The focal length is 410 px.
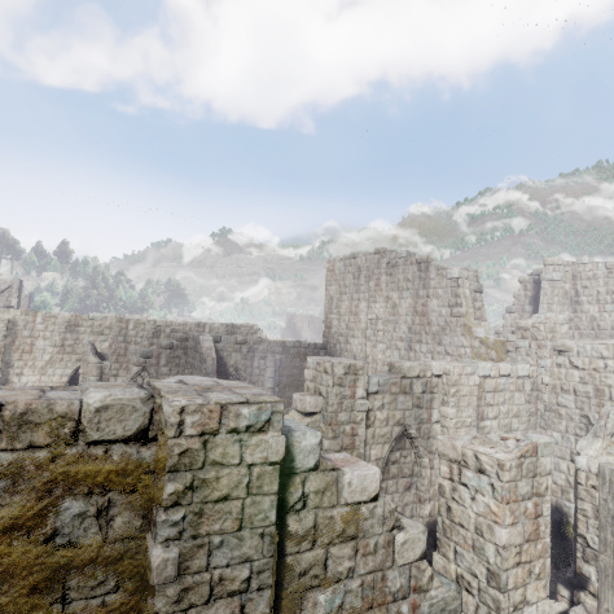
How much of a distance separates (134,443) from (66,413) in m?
0.71

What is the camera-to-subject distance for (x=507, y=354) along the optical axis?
17.9m

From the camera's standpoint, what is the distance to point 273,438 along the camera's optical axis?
4.59m

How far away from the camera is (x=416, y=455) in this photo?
44.1 ft

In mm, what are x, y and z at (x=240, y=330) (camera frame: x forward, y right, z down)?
(29746, -4862, 1768)

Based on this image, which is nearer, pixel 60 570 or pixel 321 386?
pixel 60 570

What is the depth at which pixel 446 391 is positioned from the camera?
13645mm

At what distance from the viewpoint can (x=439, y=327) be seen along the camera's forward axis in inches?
837

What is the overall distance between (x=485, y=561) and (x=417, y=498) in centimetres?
675

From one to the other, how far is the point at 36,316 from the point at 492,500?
24.4 m

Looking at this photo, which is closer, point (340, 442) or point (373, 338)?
point (340, 442)

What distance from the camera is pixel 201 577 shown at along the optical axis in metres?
4.20

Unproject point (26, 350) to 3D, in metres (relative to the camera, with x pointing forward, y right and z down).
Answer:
(22.54, -15.74, 2.47)

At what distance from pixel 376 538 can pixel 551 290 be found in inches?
935

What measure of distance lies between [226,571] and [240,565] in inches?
6.2

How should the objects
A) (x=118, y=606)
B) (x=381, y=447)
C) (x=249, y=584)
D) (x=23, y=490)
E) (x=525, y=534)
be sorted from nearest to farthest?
(x=23, y=490) → (x=118, y=606) → (x=249, y=584) → (x=525, y=534) → (x=381, y=447)

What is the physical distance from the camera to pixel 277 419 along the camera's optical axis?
466 cm

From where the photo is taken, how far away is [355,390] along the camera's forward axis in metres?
11.5

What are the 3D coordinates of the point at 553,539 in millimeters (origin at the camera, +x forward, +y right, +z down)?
(14925, 8390, 7954)

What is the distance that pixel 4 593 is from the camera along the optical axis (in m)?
3.59

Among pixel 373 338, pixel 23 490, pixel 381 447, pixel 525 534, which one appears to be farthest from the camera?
pixel 373 338

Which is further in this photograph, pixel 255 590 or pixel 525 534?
pixel 525 534

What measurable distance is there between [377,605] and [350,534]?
44.0 inches
